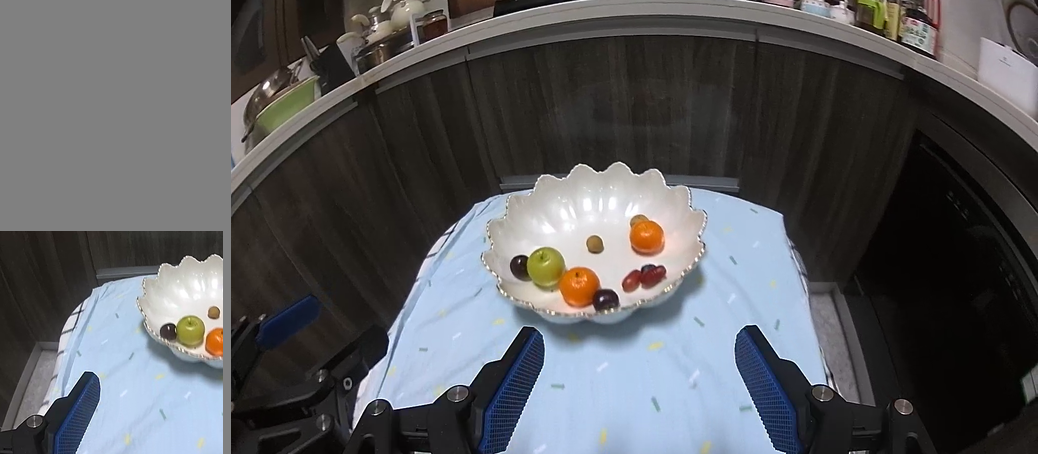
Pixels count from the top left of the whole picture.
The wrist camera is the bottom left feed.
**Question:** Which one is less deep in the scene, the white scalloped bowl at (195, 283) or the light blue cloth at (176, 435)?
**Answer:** the light blue cloth

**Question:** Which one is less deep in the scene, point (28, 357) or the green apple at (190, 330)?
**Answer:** the green apple at (190, 330)

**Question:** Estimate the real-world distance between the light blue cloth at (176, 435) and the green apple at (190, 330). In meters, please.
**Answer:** roughly 0.166 m

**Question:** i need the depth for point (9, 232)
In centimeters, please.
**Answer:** roughly 67.9 cm

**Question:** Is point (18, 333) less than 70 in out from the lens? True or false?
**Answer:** true

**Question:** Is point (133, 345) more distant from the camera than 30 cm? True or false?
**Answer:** true

